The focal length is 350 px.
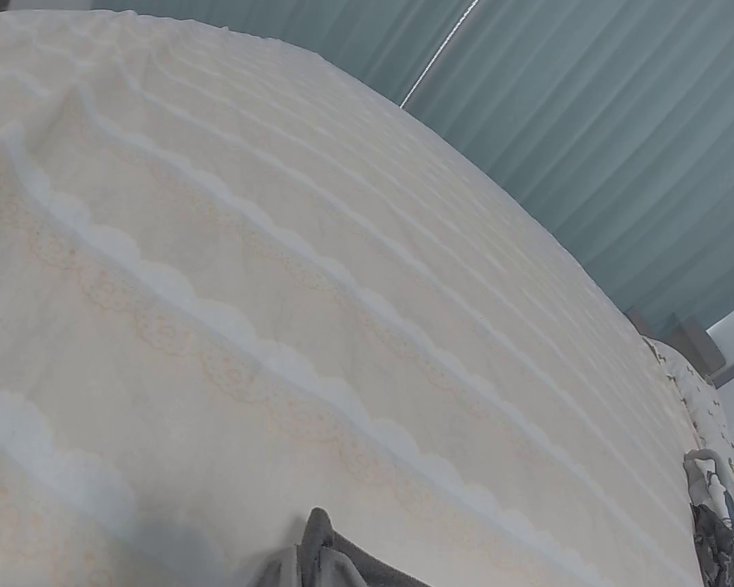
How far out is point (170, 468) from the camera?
3.19 inches

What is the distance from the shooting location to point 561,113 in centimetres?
124.9

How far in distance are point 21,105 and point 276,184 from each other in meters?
0.164

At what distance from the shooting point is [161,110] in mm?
224

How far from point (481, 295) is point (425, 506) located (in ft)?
0.726

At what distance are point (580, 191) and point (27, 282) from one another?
1.660 metres

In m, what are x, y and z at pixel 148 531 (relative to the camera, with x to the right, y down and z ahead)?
(-0.055, 0.059, 0.066)

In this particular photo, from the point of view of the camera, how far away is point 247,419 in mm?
107

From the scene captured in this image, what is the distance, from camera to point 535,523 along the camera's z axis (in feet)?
0.526

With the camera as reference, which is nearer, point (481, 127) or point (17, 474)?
point (17, 474)

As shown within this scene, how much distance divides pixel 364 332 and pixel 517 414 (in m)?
0.124

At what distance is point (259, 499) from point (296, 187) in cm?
20.6

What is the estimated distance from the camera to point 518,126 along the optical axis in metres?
1.311

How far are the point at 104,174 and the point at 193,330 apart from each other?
0.102m

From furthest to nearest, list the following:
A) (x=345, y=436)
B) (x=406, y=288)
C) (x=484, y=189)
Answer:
1. (x=484, y=189)
2. (x=406, y=288)
3. (x=345, y=436)

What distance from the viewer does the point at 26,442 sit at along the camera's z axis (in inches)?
2.37

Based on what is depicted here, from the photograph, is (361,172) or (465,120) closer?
(361,172)

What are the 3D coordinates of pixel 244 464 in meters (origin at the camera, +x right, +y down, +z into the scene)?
(-0.037, 0.052, 0.095)

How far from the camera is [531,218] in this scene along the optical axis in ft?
3.428

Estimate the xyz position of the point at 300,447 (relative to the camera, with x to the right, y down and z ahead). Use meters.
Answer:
(-0.022, 0.052, 0.112)

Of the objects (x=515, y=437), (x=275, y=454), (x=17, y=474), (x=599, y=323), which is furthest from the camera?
(x=599, y=323)

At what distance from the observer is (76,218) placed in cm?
11.9
